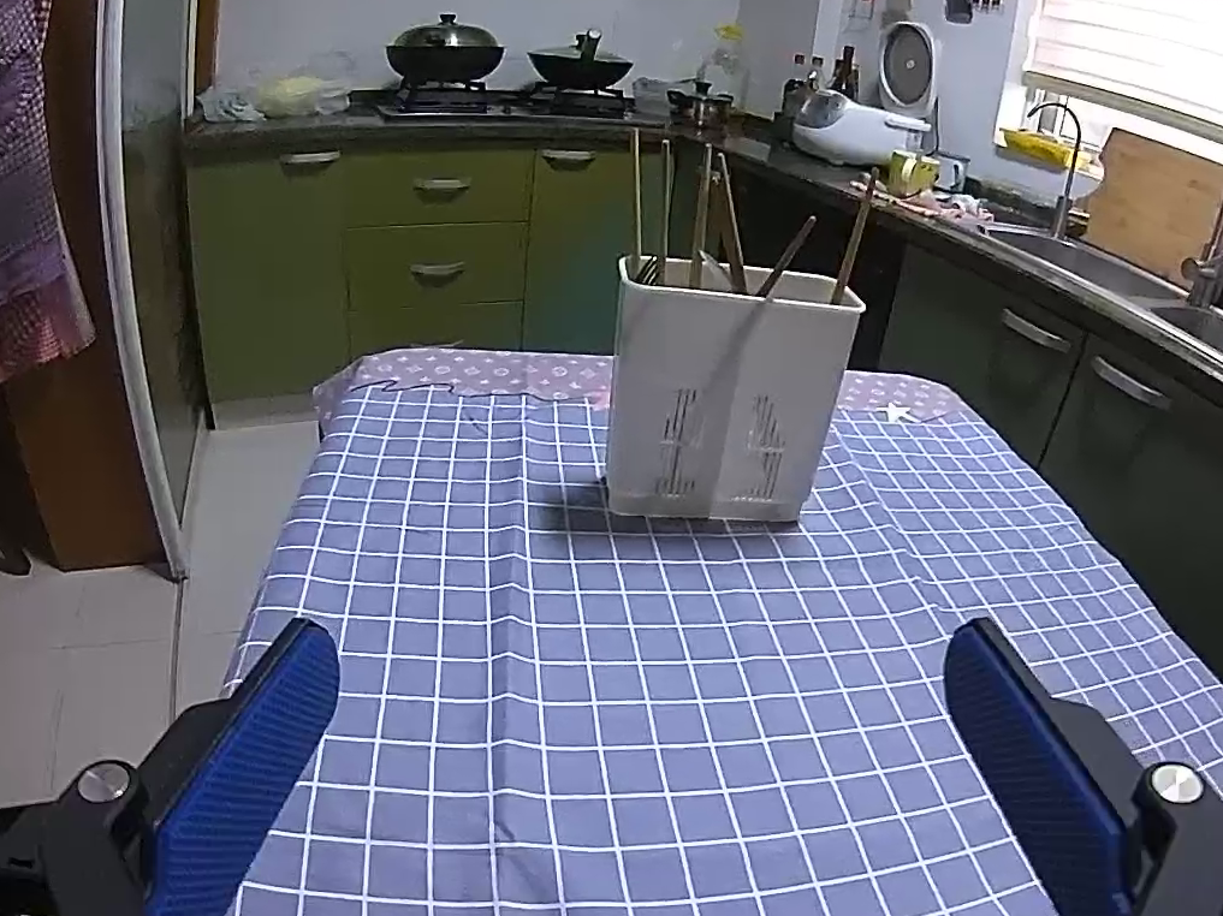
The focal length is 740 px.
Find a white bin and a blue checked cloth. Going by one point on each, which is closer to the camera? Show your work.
White bin: at (722, 381), depth ≈ 43.9 cm
Blue checked cloth: at (635, 793), depth ≈ 29.9 cm
Comparison: 29.9 < 43.9
Answer: blue checked cloth
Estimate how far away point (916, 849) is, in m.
0.278
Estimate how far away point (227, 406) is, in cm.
177.6
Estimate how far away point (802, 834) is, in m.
0.285
